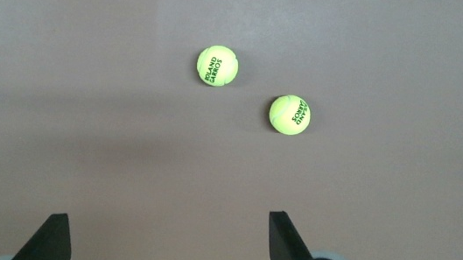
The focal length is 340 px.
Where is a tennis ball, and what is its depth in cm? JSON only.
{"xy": [218, 63], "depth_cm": 54.3}
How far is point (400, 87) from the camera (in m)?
0.602
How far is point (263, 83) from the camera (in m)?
0.609
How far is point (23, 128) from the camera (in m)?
0.631
